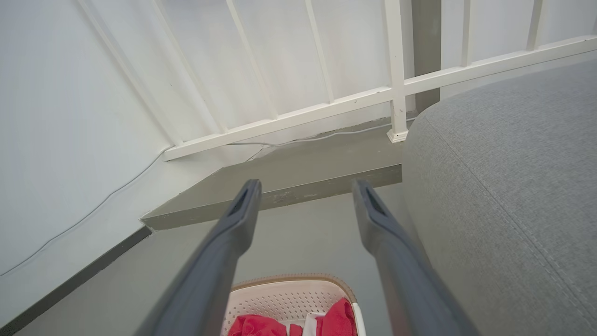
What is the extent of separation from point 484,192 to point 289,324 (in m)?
0.417

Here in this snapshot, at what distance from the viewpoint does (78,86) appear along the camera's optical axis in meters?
0.650

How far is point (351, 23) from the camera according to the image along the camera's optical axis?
803 millimetres

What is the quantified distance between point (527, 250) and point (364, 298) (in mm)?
359

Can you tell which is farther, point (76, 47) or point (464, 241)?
point (76, 47)

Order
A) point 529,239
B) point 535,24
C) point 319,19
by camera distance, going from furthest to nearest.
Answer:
point 319,19, point 535,24, point 529,239

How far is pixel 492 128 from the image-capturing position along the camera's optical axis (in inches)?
11.08

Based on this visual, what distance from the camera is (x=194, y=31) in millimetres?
825

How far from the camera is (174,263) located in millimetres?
727

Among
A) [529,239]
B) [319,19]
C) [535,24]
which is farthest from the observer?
[319,19]

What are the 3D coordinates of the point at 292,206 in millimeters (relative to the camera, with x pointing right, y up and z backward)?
(-20, -133, -771)

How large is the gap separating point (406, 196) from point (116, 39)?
0.925 metres

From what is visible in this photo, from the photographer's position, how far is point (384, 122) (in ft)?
2.942

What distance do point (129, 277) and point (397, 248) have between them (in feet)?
3.142

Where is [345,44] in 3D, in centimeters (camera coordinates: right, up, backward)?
(17.7, 46.2, -84.3)

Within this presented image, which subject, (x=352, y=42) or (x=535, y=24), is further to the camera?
(x=352, y=42)

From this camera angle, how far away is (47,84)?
60.3 centimetres

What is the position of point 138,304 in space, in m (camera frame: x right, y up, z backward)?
(-0.466, -0.399, -0.638)

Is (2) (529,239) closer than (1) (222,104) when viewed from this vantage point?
Yes

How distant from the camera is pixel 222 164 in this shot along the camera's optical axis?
101.9 cm

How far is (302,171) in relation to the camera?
2.634ft

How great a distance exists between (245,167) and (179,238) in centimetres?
36.1

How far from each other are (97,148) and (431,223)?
3.118ft
